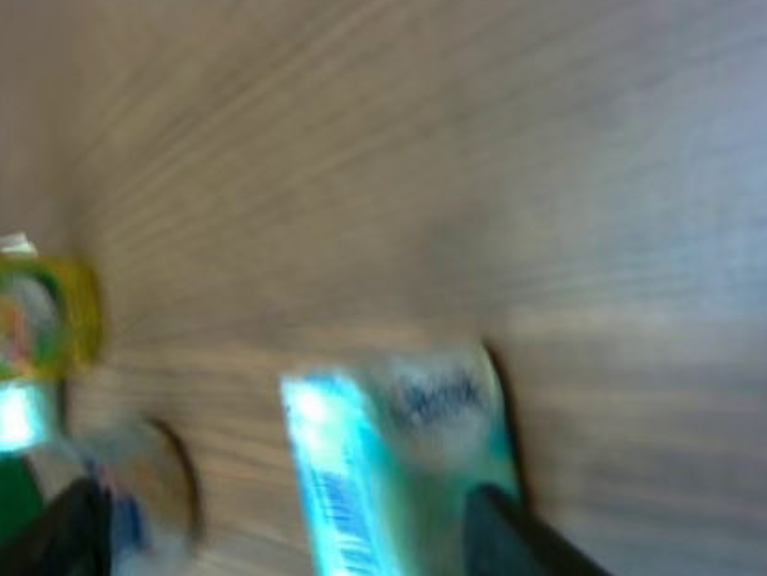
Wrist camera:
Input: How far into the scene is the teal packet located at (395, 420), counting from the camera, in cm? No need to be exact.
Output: 12 centimeters.
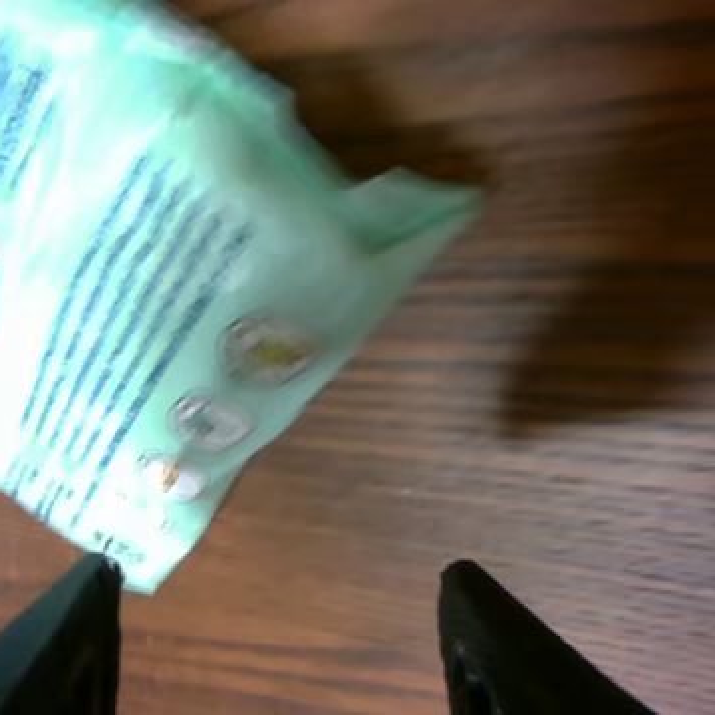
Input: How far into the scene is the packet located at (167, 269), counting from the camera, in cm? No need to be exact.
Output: 8 centimeters.
